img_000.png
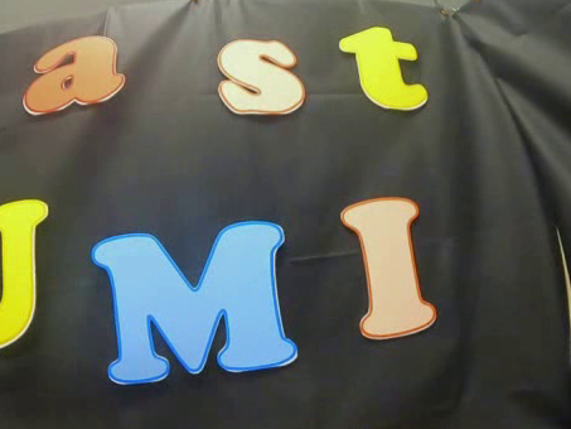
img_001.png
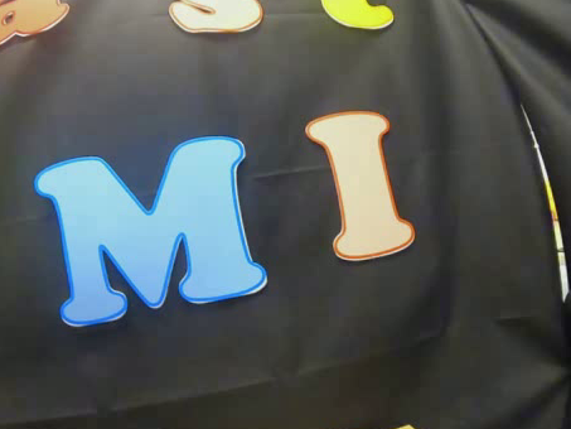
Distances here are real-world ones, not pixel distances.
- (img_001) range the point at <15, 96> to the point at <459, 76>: 933 mm
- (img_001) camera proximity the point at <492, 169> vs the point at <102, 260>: The point at <102, 260>
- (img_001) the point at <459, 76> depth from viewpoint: 840 mm
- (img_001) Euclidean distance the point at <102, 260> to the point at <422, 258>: 593 mm
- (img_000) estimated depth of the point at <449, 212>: 874 mm
